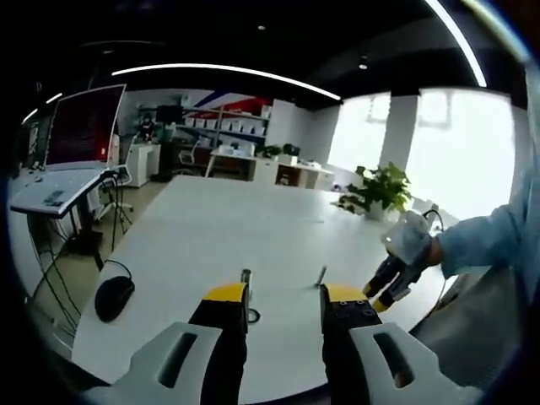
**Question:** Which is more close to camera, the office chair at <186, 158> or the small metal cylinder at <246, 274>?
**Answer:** The small metal cylinder.

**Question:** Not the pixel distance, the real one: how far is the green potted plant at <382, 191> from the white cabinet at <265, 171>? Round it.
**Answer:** Approx. 2.41 meters.

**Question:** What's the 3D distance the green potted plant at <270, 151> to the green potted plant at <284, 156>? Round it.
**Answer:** Approx. 0.41 meters.

